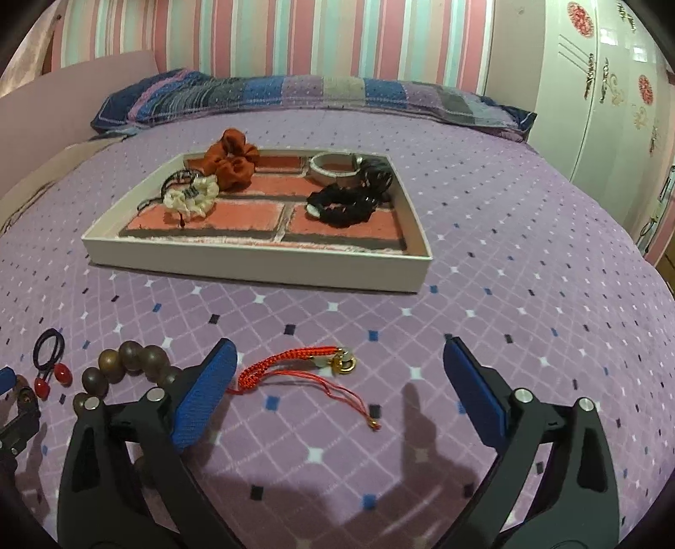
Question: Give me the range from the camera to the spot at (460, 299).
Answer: Roughly 18.9 cm.

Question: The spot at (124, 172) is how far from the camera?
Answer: Roughly 39.7 cm.

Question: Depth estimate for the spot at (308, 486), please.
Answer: Roughly 8.9 cm.

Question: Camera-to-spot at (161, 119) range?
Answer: Roughly 83.4 cm.

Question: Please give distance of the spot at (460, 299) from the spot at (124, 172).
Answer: Roughly 64.0 cm.

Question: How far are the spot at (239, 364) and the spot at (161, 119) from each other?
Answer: Roughly 124.8 cm.

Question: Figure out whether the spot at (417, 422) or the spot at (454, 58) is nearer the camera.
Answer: The spot at (417, 422).

